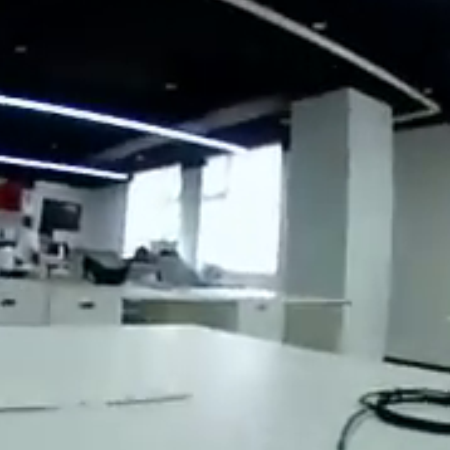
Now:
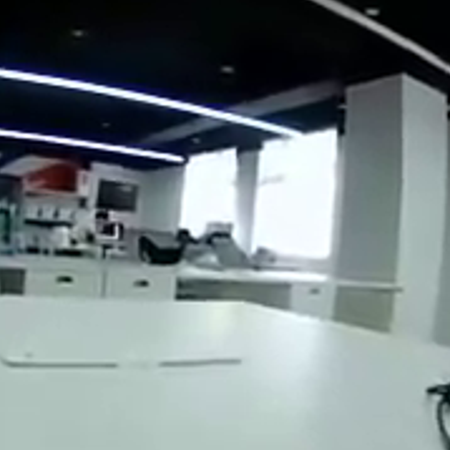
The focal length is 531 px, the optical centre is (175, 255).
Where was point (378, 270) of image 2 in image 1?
[326, 285]
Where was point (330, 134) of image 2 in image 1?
[275, 149]
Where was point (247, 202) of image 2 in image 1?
[191, 219]
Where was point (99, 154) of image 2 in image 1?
[42, 173]
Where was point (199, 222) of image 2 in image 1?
[145, 240]
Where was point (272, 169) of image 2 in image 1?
[216, 185]
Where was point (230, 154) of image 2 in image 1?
[174, 171]
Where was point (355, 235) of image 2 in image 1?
[301, 250]
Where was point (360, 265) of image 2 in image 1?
[307, 280]
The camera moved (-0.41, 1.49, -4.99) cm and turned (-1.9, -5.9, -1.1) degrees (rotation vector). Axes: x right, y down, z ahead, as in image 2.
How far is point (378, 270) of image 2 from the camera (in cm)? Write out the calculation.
Match in image 1: (326, 285)
Lens distortion: too large to triangulate
Depth: about 430.3 cm
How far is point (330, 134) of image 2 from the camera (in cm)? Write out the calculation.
Match in image 1: (275, 149)
Lens distortion: too large to triangulate
Depth: about 577.7 cm
